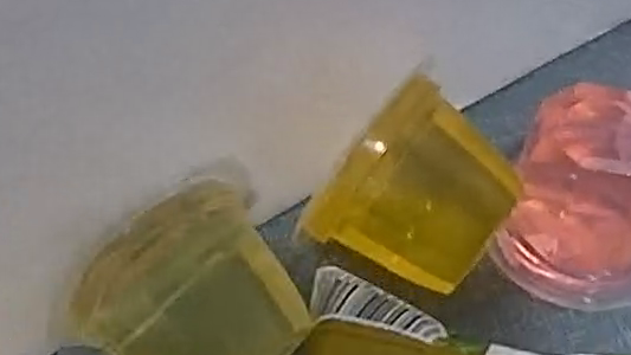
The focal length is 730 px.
Which way should someone move the jelly cup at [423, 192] so it appears centred left-to-right in the photo, with the camera unchanged?
=> left
In terms of width, is the jelly cup larger than 1 cm?
=> Yes.
